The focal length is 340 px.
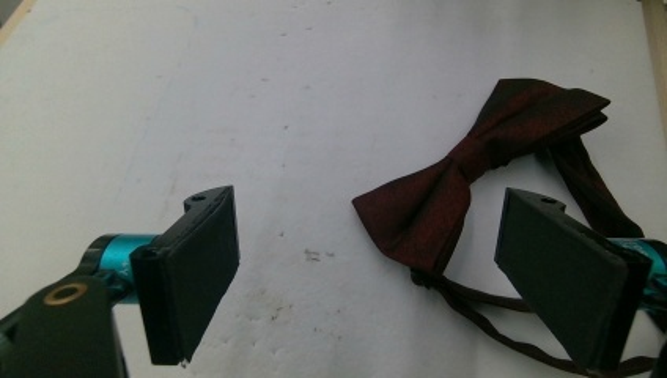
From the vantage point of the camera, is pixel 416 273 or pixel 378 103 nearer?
pixel 416 273

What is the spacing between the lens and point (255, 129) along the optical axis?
0.218m

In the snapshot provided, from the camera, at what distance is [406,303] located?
0.159 meters

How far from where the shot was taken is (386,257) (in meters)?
0.170

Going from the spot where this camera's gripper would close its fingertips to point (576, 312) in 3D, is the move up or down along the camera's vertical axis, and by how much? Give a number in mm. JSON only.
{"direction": "down", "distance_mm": 18}

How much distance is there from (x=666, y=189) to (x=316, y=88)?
18.9 cm

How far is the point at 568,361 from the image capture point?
13.6cm

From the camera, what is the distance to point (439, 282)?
15.3 cm

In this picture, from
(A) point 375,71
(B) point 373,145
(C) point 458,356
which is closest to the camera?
(C) point 458,356

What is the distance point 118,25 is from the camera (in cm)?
29.4

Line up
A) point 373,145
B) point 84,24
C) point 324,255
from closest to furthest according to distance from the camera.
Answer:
point 324,255
point 373,145
point 84,24

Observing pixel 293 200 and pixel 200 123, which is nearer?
pixel 293 200

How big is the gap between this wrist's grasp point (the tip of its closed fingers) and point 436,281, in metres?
0.062

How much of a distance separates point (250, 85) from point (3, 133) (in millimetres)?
205

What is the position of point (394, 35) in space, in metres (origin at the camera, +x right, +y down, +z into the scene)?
(0.040, -0.103, 0.228)

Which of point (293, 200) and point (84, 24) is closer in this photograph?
point (293, 200)

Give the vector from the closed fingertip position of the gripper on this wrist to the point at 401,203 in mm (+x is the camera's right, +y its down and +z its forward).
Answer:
(24, 0, 54)

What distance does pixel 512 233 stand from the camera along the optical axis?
0.095 metres

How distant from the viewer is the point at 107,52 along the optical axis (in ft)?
0.923

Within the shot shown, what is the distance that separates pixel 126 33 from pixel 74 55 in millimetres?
49

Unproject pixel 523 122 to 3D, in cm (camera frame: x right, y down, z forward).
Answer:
(8.9, -3.2, 16.0)

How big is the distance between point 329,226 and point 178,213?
0.094 metres

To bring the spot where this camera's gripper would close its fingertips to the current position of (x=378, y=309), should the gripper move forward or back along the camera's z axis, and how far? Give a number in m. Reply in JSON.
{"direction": "forward", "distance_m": 0.047}

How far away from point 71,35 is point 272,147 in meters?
0.244

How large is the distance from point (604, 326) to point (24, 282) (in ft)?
0.918

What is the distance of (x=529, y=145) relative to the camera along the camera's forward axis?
0.519 feet

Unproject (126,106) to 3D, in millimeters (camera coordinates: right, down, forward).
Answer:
(-153, -61, 251)
